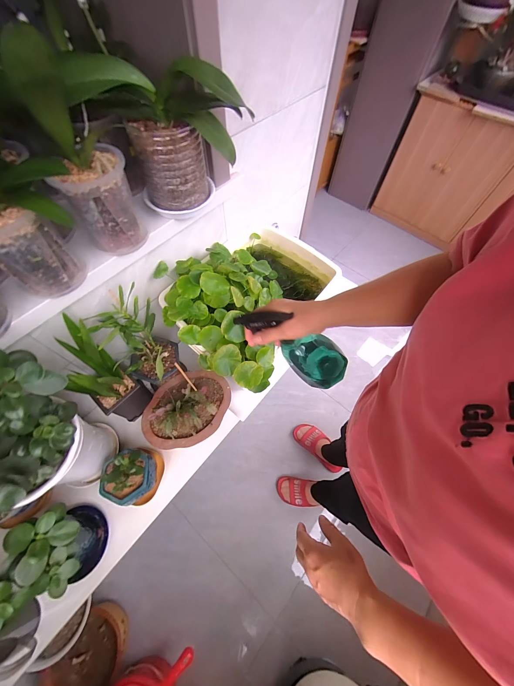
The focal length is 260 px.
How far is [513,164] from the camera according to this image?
4.460ft

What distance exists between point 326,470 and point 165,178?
1.201 m

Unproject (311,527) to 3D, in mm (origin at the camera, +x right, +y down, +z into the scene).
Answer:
(215, 724, 1005)

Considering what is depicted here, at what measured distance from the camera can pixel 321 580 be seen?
33.1cm

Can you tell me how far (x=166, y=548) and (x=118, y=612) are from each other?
0.212 m

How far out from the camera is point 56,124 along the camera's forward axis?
0.372m

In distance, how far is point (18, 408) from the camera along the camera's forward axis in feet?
1.302

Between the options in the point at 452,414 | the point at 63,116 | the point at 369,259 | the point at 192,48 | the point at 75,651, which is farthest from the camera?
the point at 369,259

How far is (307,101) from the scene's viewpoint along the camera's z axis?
2.864 ft

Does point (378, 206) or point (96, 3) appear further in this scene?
point (378, 206)

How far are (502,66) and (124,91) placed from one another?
1907mm

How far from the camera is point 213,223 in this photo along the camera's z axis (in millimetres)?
801

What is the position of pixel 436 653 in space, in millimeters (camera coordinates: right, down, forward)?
(168, 292, 240)

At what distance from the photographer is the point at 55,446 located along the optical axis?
49.3cm

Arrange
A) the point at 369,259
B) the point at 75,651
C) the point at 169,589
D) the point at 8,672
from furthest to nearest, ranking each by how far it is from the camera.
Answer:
1. the point at 369,259
2. the point at 169,589
3. the point at 75,651
4. the point at 8,672

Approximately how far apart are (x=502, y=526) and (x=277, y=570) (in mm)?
1118

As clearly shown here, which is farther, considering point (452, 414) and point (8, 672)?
point (8, 672)

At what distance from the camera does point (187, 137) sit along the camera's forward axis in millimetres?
496

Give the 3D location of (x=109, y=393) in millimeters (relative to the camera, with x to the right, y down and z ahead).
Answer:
(-378, 130, 654)

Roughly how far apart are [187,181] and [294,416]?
106.9 centimetres

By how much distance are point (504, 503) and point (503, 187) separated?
2046 mm

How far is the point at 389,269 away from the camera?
2.102m

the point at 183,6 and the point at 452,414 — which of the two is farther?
the point at 183,6
